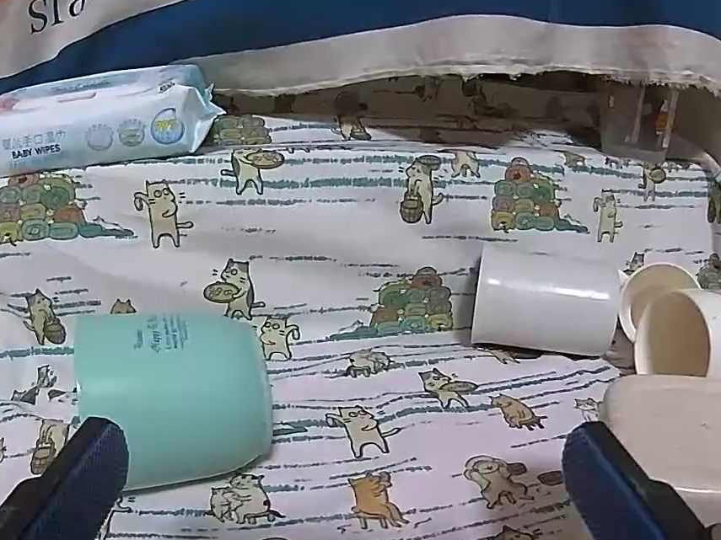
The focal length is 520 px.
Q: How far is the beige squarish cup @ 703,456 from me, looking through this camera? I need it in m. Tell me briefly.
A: The depth of the beige squarish cup @ 703,456 is 0.109 metres.
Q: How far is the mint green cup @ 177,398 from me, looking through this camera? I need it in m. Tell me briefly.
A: The depth of the mint green cup @ 177,398 is 0.216 metres.
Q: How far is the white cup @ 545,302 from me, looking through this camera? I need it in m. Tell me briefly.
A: The depth of the white cup @ 545,302 is 0.364 metres.
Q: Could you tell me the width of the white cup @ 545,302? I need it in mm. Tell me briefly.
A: The width of the white cup @ 545,302 is 75 millimetres.
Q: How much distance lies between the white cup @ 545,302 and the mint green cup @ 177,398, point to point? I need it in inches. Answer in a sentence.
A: The segment joining the white cup @ 545,302 and the mint green cup @ 177,398 has a length of 10.6 inches.
